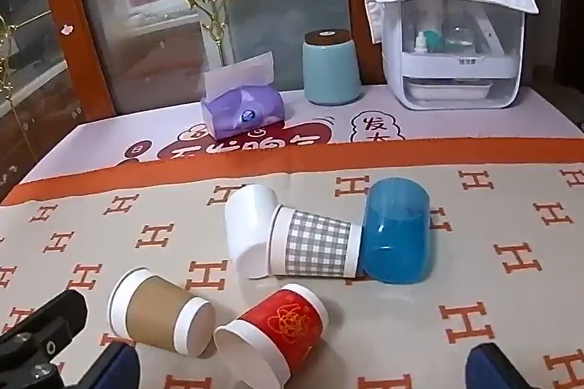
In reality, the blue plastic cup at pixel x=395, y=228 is six centimetres wide.
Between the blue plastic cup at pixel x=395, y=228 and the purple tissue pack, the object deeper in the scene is the purple tissue pack.
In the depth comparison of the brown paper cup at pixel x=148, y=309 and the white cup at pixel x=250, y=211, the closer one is the brown paper cup.
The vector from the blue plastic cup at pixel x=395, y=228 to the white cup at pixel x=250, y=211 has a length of fifteen centimetres.
